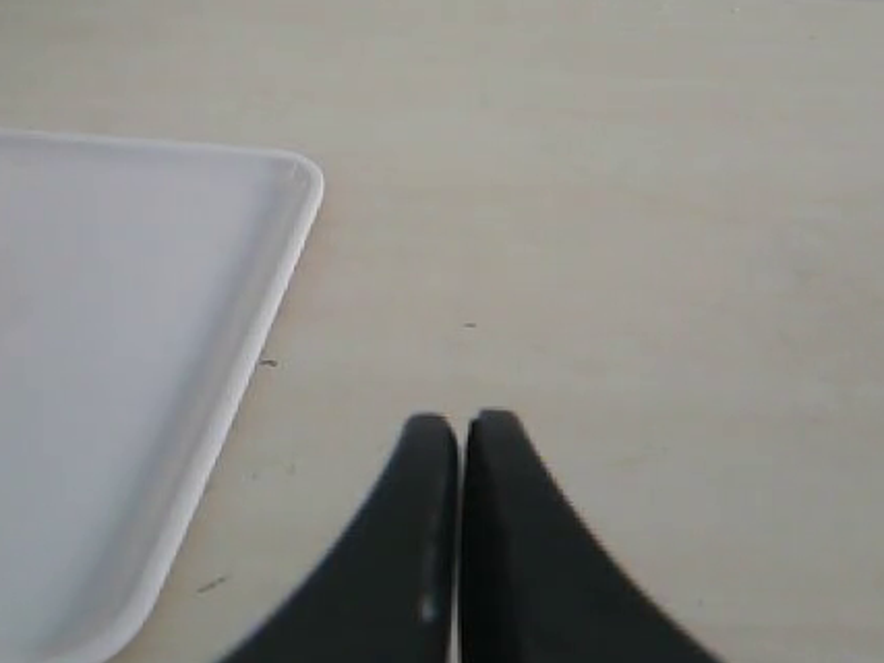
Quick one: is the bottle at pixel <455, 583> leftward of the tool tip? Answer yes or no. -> Not in frame.
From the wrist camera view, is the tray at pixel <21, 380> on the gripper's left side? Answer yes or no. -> Yes.
